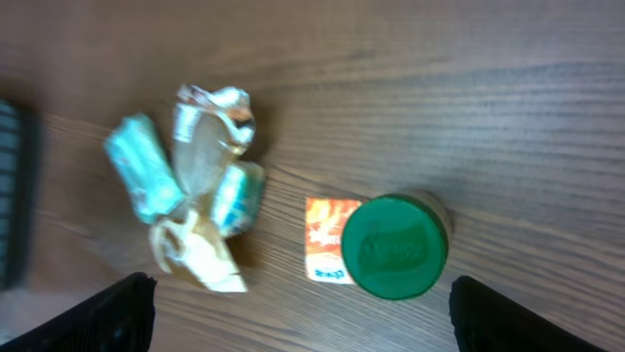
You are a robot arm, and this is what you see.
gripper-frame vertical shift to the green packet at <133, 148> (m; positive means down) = 0.062
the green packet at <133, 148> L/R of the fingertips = left
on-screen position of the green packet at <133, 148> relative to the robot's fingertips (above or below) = above
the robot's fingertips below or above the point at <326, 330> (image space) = above
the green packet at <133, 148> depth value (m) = 0.392
